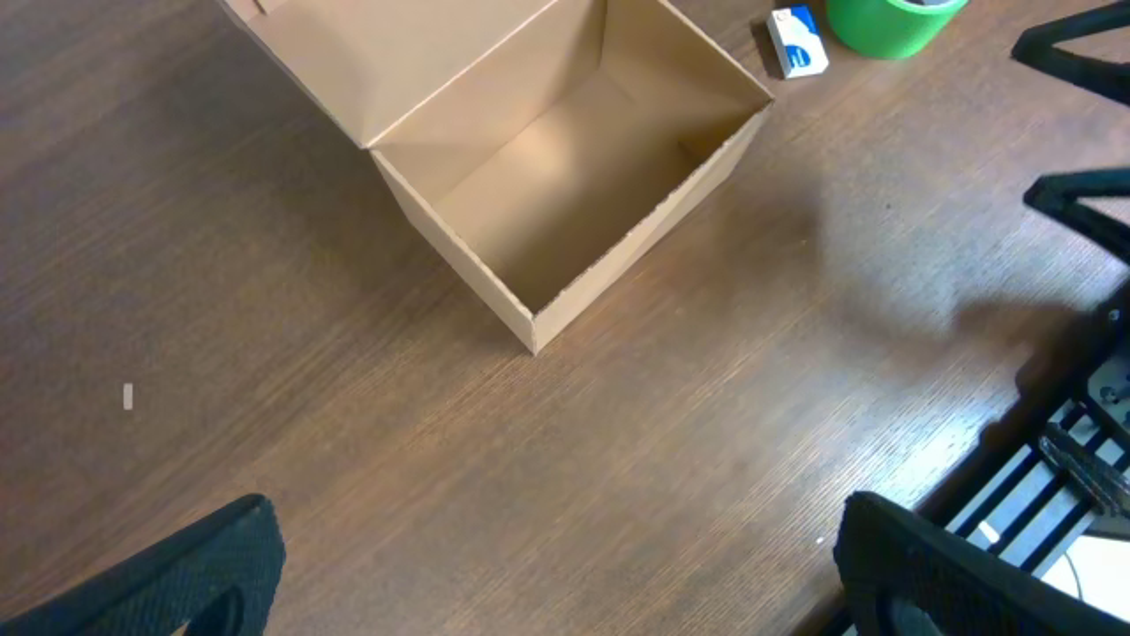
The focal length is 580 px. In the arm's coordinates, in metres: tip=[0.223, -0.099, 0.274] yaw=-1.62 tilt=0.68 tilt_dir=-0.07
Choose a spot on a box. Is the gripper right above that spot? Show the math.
Box: at (555, 117)
Going straight down, the gripper lands at: (556, 470)
Offset right in the picture: about -0.005 m
Offset up in the picture: about 0.256 m
Picture right, in the arm's axes = (cos(yaw), sin(yaw)) = (cos(-1.62), sin(-1.62)) = (-0.049, -0.999)
Picture up, in the arm's axes = (-sin(yaw), cos(yaw)) = (0.999, -0.049)
Move = offset right * picture right + offset up * picture up = -0.005 * (-0.049, -0.999) + 0.256 * (0.999, -0.049) = (0.256, -0.008) m
Target = tip + move = (0.223, -0.099) + (0.256, -0.008) = (0.479, -0.107) m
Distance to move = sqrt(0.256^2 + (-0.008)^2) = 0.256 m
Lined up (within 0.02 m)? 0.256 >= 0.02, so no
